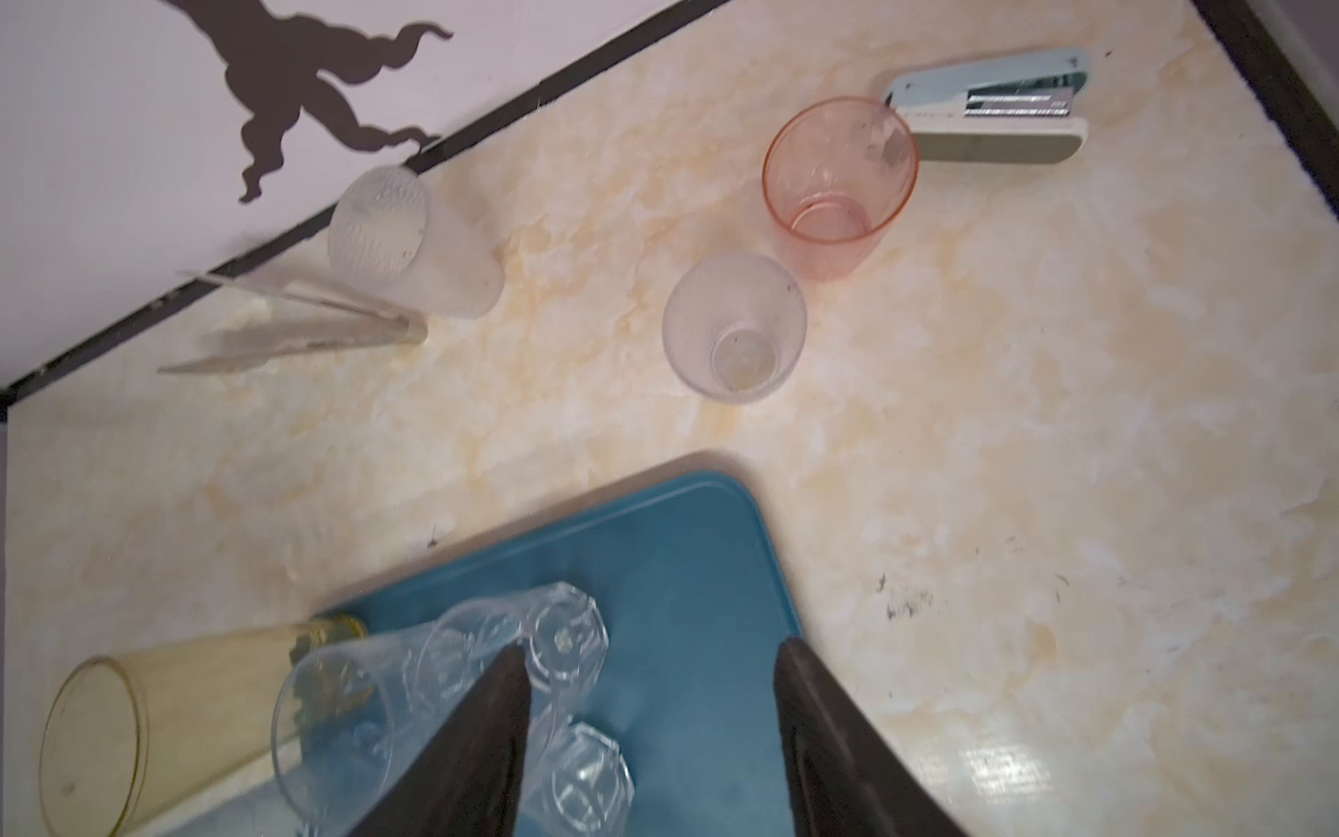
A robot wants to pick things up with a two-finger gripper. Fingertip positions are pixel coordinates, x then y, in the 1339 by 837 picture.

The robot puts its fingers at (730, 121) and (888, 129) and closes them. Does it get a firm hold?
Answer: No

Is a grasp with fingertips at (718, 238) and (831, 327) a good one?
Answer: No

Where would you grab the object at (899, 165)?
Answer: [[751, 198], [920, 206]]

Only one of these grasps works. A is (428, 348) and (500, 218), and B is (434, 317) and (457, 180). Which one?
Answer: B

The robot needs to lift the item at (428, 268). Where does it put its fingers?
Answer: [[384, 314], [450, 192]]

